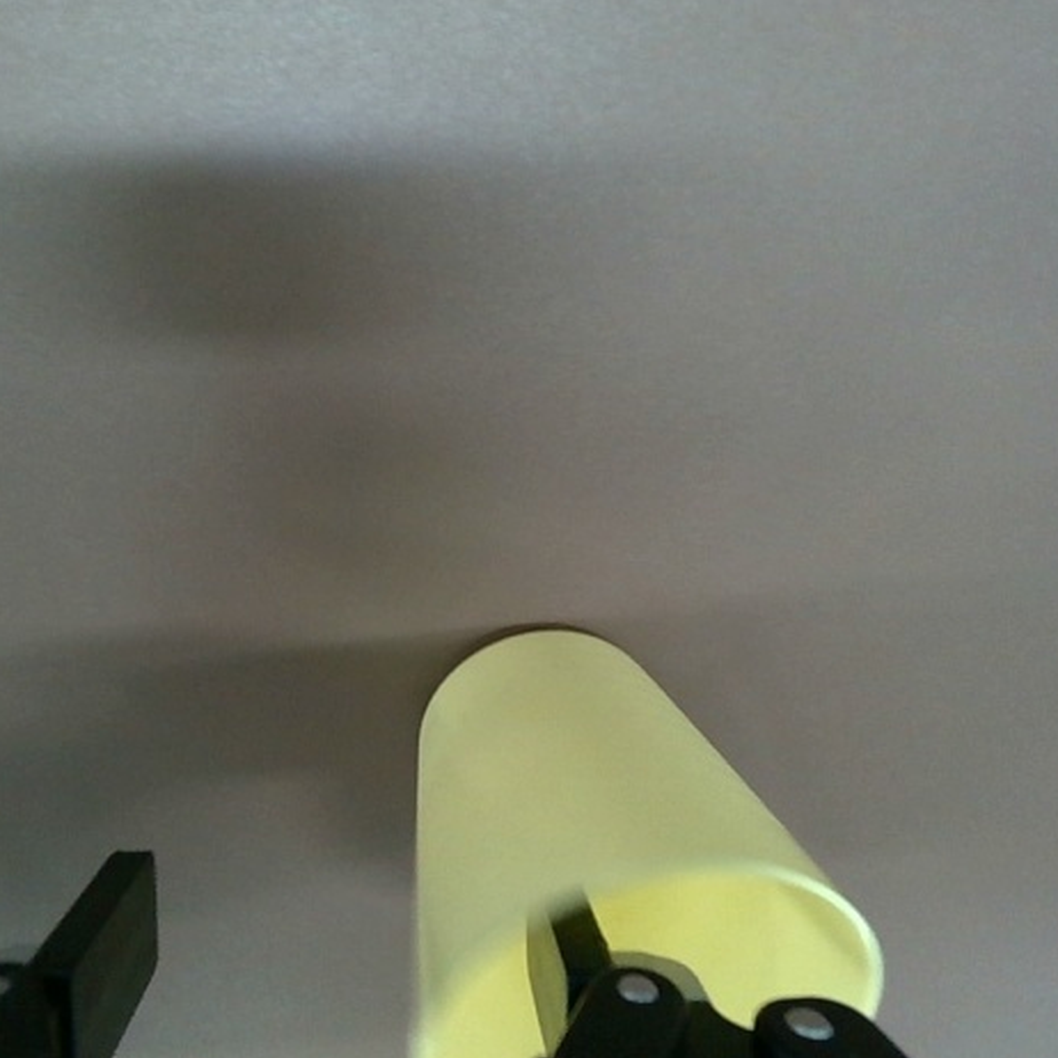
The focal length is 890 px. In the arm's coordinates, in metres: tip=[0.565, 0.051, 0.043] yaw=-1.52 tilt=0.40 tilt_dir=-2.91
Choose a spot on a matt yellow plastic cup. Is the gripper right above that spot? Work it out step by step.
Matt yellow plastic cup: pixel (571, 786)
Going straight down, the gripper lands at: (337, 721)
Offset right in the image ≈ 0.039 m
Offset up in the image ≈ 0.028 m (as if seen from straight overhead; perspective puts the point's pixel below the landing spot)
Image right, in the arm's axes = (cos(yaw), sin(yaw)) = (cos(-1.52), sin(-1.52)) = (0.051, -0.999)
Image up, in the arm's axes = (-sin(yaw), cos(yaw)) = (0.999, 0.051)
Move = offset right × image right + offset up × image up = 0.039 × (0.051, -0.999) + 0.028 × (0.999, 0.051) = (0.030, -0.038) m
Goal = tip + move = (0.565, 0.051) + (0.030, -0.038) = (0.595, 0.013) m
Length of the move = √(0.030² + (-0.038)²) = 0.048 m
Lined up (within 0.02 m)? 0.048 ≥ 0.02, so no
